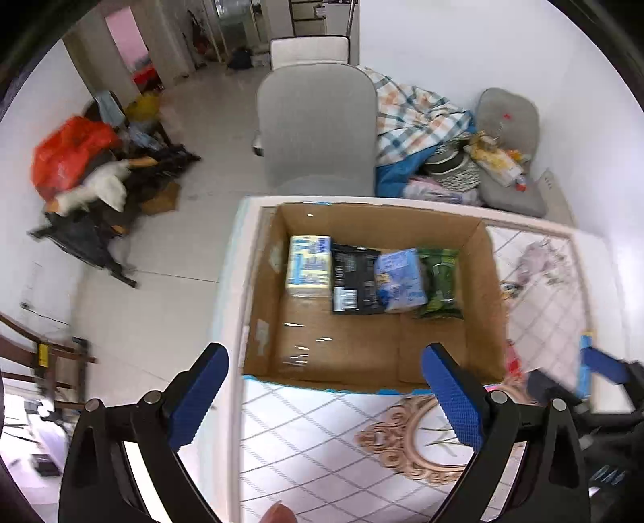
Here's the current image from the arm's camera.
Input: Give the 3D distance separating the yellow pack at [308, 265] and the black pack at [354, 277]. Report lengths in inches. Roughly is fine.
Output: Looks like 3 inches.
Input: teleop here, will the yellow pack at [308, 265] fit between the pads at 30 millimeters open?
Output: No.
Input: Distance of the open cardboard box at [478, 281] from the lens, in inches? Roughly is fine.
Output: Estimated at 13 inches.
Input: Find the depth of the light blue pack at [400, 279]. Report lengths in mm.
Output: 372 millimeters or so.
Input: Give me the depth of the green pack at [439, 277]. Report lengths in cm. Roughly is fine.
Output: I'd estimate 34 centimeters.
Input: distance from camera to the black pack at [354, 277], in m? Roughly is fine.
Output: 0.38 meters from the camera.
